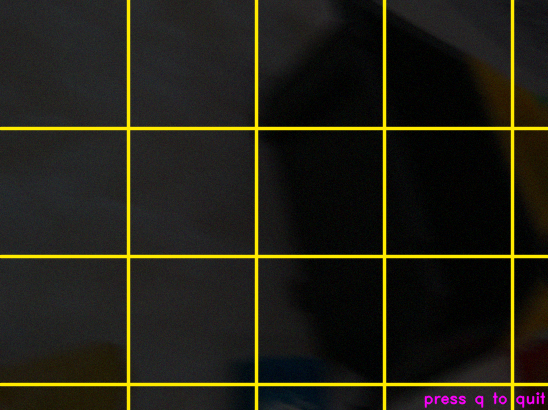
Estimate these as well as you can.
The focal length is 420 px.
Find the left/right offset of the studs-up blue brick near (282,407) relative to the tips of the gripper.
Roughly 1.9 cm left.

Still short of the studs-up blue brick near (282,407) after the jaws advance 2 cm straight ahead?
yes

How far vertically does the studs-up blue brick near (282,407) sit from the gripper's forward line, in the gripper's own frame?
Approximately 5.9 cm down.

